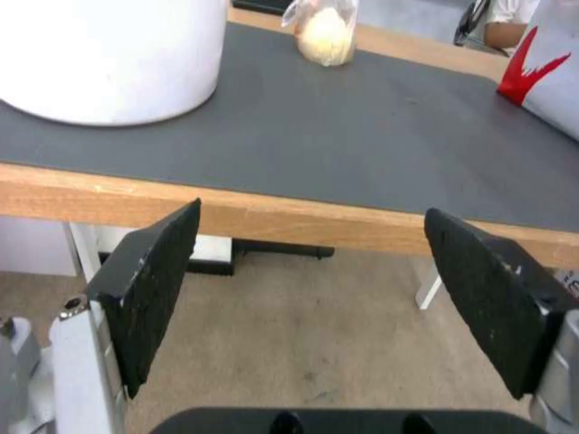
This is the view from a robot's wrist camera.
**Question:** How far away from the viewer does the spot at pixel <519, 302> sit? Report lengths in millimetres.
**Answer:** 76 mm

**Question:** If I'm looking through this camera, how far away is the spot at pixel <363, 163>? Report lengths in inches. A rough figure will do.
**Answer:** 10 in

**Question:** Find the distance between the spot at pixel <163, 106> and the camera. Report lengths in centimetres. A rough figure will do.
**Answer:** 23 cm

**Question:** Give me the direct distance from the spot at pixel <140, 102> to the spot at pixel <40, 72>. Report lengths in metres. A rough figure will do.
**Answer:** 0.06 m

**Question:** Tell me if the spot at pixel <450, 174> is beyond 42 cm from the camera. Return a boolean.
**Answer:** False

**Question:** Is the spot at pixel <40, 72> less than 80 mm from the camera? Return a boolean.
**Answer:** False

